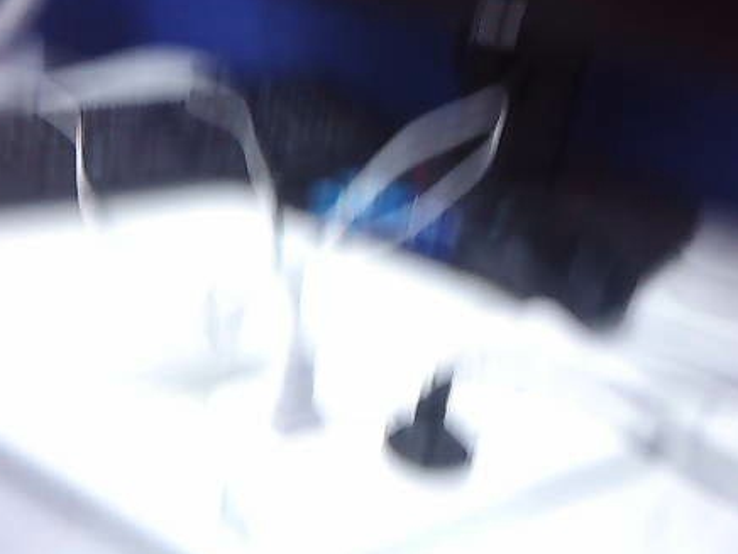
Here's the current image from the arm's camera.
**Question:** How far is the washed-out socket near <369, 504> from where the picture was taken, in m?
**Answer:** Roughly 0.313m from the viewpoint.

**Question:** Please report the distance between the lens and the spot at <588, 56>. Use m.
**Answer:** 0.465m.

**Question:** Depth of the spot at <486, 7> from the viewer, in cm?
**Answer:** 48.8cm or so.

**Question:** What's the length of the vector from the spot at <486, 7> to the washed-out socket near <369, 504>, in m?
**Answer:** Best guess: 0.321m.

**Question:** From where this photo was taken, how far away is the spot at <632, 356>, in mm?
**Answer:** Its depth is about 443mm.

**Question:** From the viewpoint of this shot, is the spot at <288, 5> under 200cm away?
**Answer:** yes

